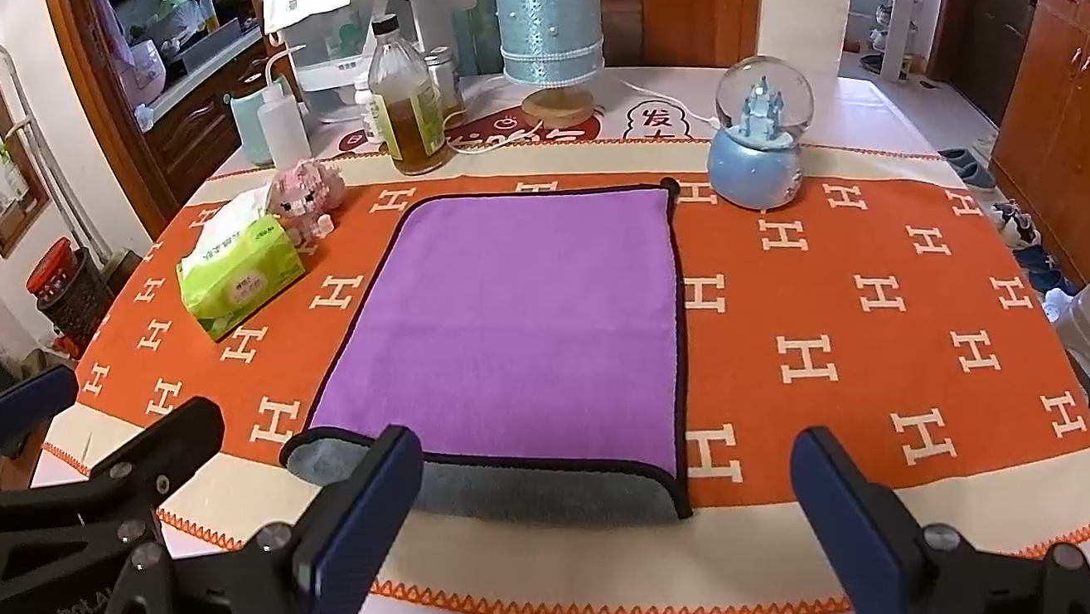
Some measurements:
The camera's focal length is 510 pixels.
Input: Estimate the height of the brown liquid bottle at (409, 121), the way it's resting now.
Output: 6.4 in
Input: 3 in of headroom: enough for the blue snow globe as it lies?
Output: no
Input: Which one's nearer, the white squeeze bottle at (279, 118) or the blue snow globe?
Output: the blue snow globe
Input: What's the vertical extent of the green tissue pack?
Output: 3.0 in
